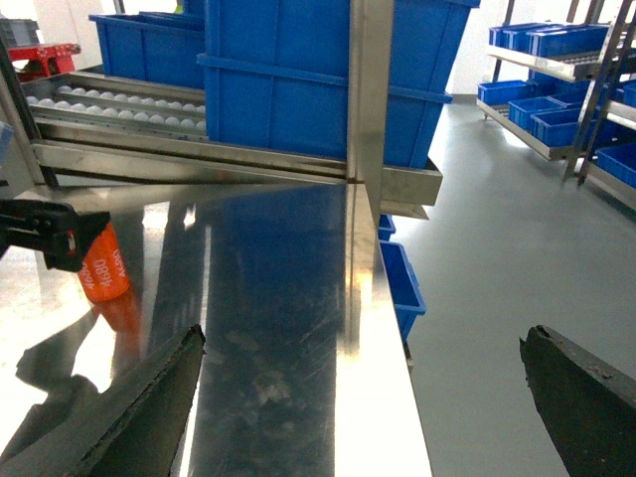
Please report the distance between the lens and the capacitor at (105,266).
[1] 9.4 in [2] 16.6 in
[2]
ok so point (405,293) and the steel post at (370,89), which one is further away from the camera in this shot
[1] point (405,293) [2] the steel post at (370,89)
[1]
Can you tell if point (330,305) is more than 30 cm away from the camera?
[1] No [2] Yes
[2]
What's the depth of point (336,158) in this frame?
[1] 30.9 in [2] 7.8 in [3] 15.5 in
[1]
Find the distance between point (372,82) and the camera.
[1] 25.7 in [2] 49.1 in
[1]
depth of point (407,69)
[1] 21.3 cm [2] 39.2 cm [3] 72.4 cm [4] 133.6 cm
[3]
